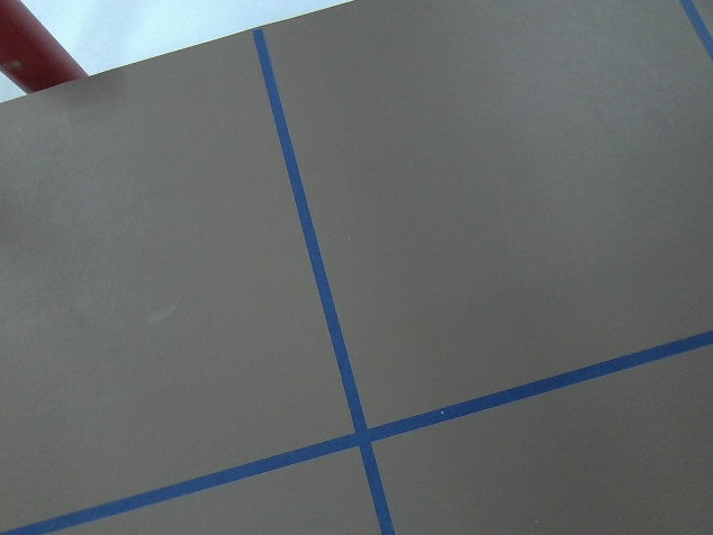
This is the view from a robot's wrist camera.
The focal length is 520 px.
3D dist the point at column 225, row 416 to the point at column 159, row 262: 15.0 centimetres
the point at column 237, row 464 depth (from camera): 42.1 centimetres
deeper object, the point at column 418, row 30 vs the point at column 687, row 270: the point at column 418, row 30
